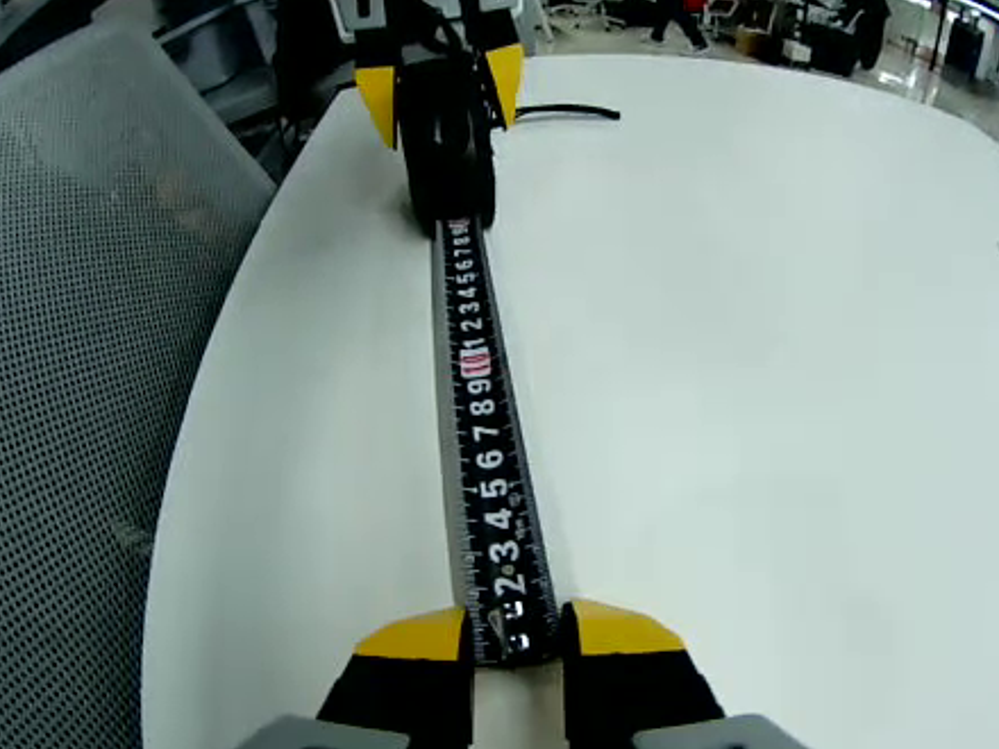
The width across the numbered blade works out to 24 mm.
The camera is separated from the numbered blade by 120 mm.
